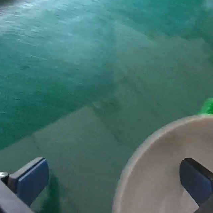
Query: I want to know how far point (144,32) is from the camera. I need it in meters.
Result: Approx. 0.237 m
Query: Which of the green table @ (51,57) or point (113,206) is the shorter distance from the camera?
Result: Point (113,206)
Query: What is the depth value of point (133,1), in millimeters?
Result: Approx. 264 mm
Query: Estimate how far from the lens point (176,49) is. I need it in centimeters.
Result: Approx. 22.7 cm
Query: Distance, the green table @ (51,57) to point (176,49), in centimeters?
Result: Approx. 11.7 cm
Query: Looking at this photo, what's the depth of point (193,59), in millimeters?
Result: Approx. 221 mm
